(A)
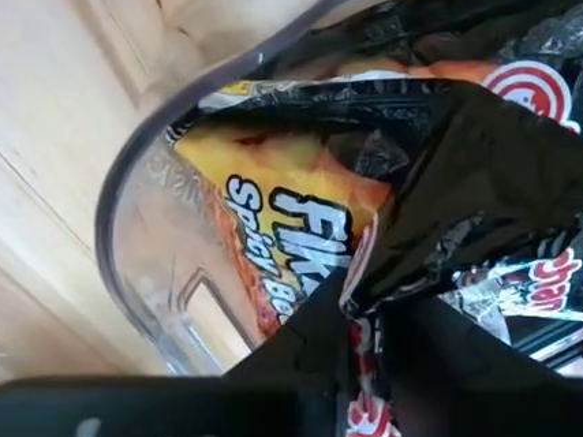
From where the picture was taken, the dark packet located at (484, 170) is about 7.4 centimetres away.
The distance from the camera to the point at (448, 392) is 6.2 centimetres.
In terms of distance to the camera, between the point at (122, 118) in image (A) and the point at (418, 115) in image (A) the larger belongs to the point at (122, 118) in image (A).
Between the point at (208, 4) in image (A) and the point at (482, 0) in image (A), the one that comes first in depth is the point at (482, 0) in image (A).
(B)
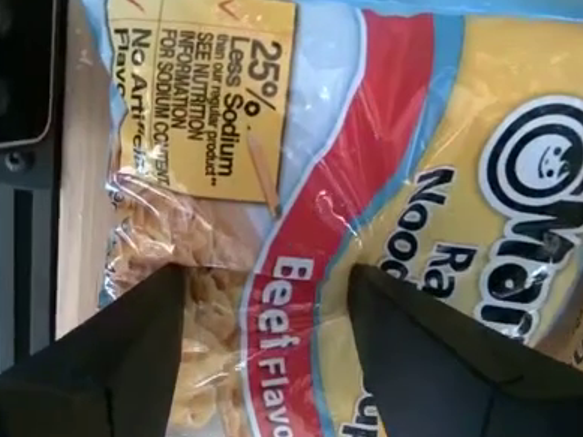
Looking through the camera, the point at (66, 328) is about 12.6 centimetres away.
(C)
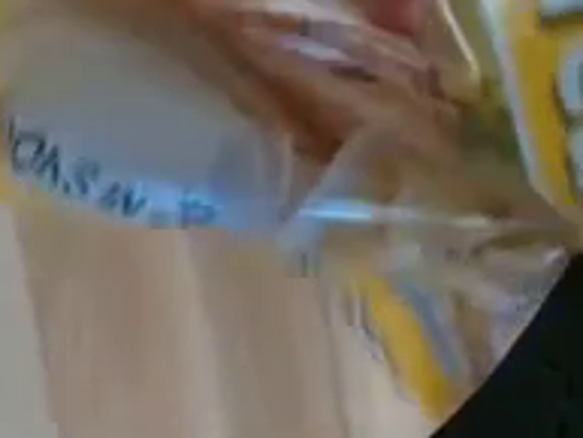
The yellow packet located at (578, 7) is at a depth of 7.6 centimetres.
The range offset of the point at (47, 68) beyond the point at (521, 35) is 2.1 centimetres.
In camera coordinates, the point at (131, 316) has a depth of 29.7 centimetres.
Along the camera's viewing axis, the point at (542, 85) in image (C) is 7.9 centimetres out.
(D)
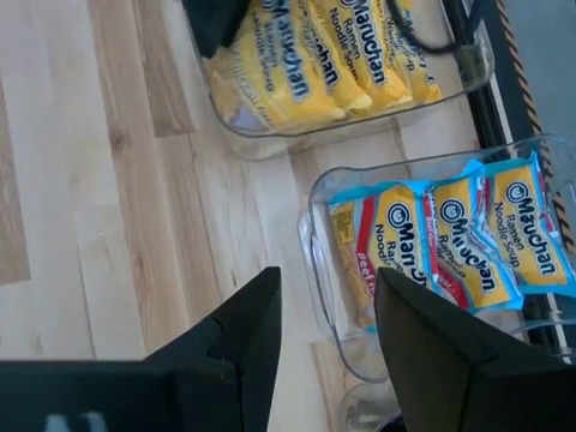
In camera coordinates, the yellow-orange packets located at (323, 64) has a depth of 34.9 centimetres.
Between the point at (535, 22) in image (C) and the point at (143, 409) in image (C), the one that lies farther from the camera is the point at (143, 409) in image (C).
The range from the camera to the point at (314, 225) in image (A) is 9.5 centimetres.
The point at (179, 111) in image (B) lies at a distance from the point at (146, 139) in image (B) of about 0.9 centimetres.
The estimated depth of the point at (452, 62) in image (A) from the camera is 10.2 centimetres.
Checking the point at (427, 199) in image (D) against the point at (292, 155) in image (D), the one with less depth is the point at (427, 199) in image (D).
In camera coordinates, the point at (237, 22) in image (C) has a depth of 9.1 centimetres.
